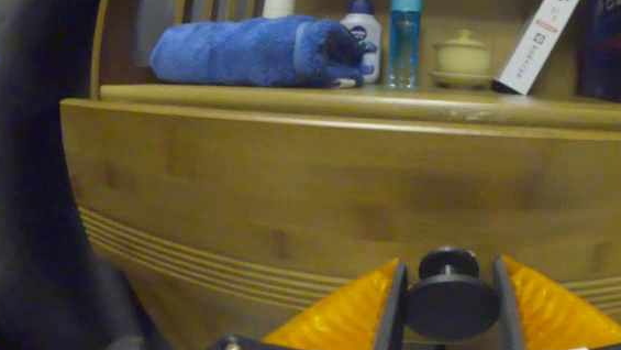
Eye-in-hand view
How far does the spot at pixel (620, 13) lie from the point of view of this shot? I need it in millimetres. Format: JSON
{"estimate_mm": 221}
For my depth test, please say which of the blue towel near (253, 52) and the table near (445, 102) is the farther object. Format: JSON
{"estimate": "blue towel"}
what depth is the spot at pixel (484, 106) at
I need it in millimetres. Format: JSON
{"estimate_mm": 150}
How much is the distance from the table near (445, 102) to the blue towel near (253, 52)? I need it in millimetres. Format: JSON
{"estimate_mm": 155}
